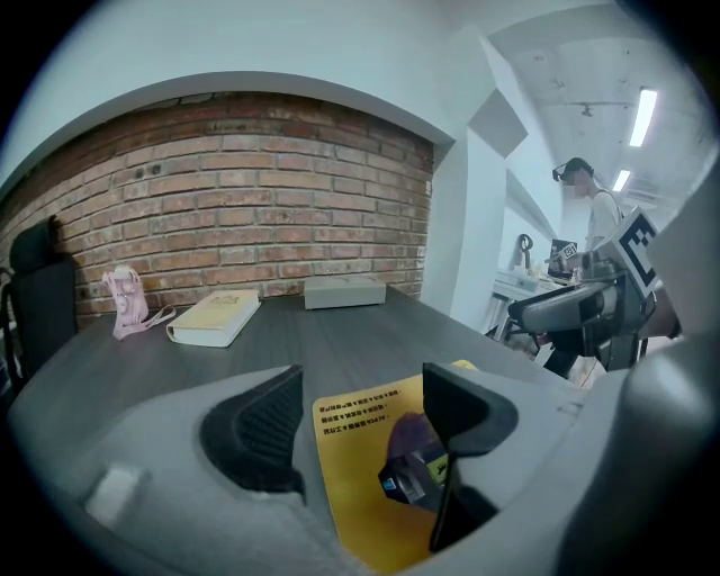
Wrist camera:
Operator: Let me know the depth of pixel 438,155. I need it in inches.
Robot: 25 in
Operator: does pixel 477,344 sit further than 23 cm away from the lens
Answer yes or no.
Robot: Yes
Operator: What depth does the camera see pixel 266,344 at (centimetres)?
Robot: 31 cm
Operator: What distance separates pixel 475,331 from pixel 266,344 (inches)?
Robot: 19 in
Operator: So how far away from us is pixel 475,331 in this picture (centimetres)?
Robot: 39 cm
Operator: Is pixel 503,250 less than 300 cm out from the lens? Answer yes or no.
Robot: Yes
